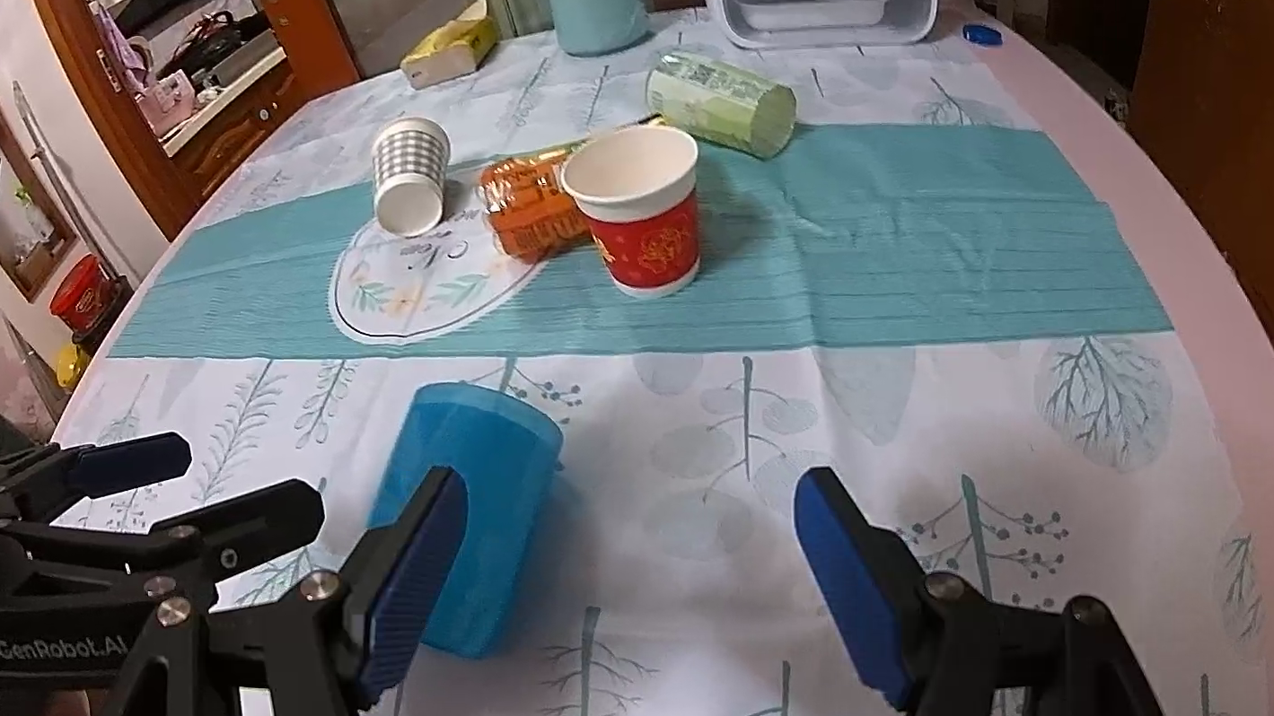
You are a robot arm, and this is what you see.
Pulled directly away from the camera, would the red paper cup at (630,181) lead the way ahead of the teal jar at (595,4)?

No.

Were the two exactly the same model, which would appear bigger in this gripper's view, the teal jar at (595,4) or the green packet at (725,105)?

The green packet.

